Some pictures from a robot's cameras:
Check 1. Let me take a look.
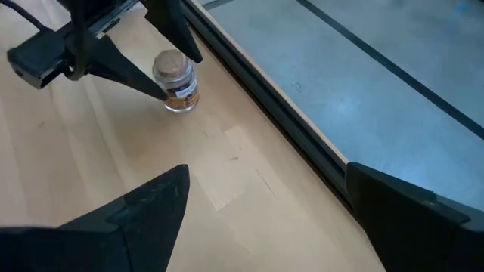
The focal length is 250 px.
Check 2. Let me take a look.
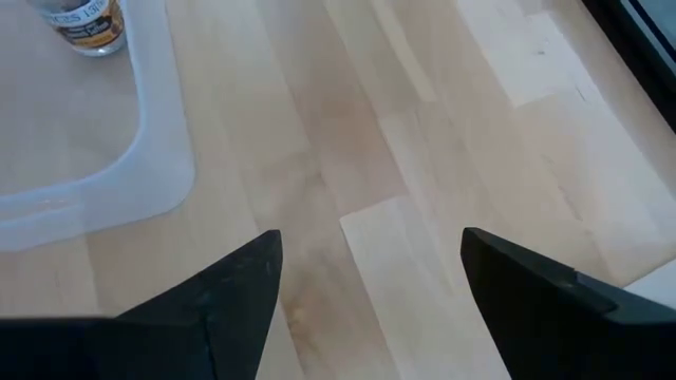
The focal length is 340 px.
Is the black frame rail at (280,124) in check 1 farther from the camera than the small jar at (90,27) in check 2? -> yes
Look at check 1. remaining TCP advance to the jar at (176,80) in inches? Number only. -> 5.7
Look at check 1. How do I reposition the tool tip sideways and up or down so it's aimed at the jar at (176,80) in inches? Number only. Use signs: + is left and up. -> (2.9, 0.9)
